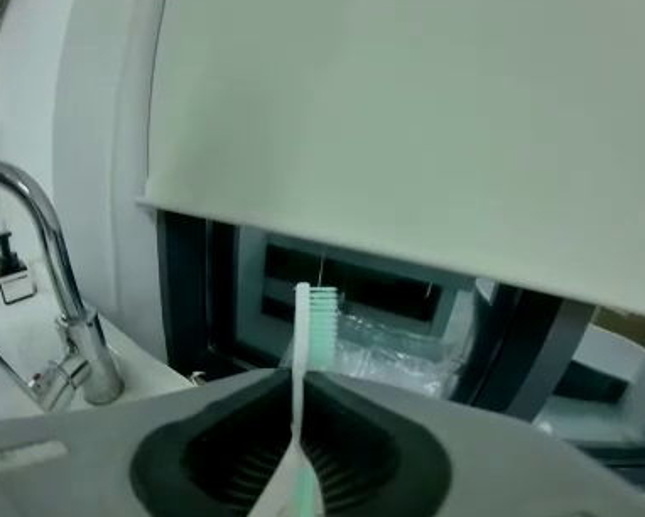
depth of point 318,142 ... 30.8 cm
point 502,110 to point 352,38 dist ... 19.6 cm
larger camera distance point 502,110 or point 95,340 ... point 502,110
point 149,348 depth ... 55.8 cm
